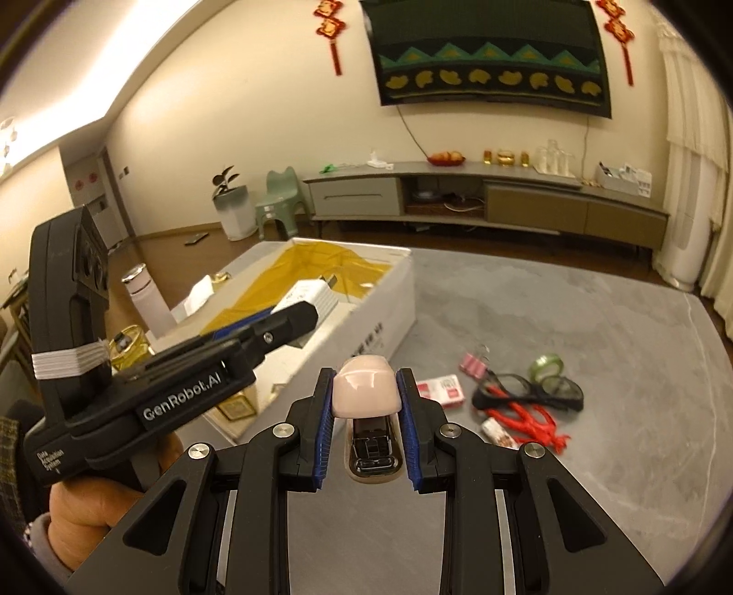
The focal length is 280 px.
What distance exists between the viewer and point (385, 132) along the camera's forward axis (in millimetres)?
1611

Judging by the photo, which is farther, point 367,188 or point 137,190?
point 137,190

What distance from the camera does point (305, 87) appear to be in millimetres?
1579

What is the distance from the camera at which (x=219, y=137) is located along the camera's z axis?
209.2 cm

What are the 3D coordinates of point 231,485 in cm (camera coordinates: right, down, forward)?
(-3.7, 5.1, 6.1)

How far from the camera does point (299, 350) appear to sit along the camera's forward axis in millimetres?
423

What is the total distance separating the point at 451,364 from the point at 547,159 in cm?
149.9

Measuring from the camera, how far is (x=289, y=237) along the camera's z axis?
205.2 cm

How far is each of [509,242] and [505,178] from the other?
0.40 metres

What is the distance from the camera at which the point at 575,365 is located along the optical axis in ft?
0.99

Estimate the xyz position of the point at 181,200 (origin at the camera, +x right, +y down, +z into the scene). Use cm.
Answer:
(-226.7, -128.0, 283.7)

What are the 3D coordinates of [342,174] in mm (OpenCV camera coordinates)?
(-126, -799, 1630)

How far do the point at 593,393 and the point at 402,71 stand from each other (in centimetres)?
175.3

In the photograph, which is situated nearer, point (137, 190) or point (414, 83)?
point (414, 83)

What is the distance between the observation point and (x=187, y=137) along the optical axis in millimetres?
2208

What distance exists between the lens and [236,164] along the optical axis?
2211mm

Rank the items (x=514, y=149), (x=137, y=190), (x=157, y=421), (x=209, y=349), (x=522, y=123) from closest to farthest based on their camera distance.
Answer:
1. (x=157, y=421)
2. (x=209, y=349)
3. (x=522, y=123)
4. (x=514, y=149)
5. (x=137, y=190)

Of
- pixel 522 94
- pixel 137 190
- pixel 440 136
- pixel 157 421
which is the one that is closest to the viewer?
pixel 157 421

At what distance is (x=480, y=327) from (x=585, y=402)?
0.20 m

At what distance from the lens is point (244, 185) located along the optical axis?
2.16 m

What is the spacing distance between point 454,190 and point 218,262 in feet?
6.04

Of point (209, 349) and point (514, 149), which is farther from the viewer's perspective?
point (514, 149)

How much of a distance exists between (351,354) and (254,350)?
17.3 cm
